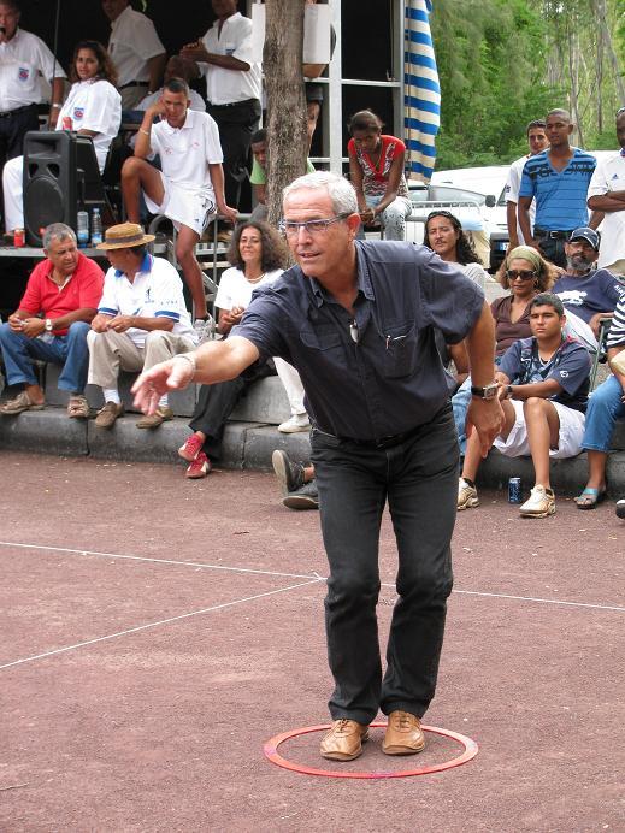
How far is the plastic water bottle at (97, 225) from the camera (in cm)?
1218.0
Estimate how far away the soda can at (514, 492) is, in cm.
891.4
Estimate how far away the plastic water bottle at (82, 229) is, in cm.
1204.3
